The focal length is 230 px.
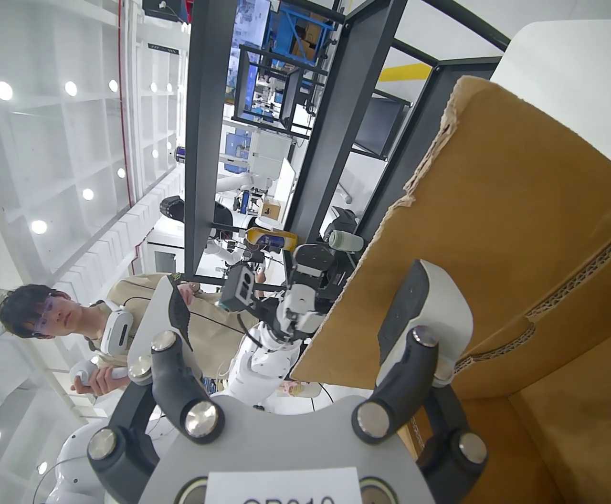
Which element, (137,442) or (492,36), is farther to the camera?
(492,36)

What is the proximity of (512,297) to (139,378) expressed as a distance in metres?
0.20

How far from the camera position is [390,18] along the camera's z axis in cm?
39.8

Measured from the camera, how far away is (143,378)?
73mm

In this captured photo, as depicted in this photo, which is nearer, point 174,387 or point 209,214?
point 174,387

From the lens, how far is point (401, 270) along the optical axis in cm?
10.8

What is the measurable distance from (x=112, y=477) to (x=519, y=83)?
53.3 cm

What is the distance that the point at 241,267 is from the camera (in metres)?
0.36

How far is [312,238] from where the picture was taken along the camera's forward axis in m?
0.66

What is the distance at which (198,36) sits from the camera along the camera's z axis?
0.38 m

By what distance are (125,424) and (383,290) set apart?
0.11 meters

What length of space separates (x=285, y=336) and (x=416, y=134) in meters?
0.85

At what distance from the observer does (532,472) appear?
19.0 cm

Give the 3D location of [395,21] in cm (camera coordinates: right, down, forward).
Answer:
(17.8, -44.9, 40.3)

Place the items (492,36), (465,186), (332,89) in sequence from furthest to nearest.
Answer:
(332,89) → (492,36) → (465,186)

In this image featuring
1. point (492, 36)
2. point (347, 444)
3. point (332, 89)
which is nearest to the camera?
point (347, 444)

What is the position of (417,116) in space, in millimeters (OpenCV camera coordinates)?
(431, -514, 828)

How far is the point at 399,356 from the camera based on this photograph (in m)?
0.07

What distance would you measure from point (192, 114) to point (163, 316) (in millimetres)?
502

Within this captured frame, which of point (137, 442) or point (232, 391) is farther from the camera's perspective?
point (232, 391)

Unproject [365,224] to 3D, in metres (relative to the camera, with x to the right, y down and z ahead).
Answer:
(0.300, -0.134, 1.093)

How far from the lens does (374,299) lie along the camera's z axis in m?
0.12

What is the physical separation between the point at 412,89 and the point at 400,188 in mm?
980
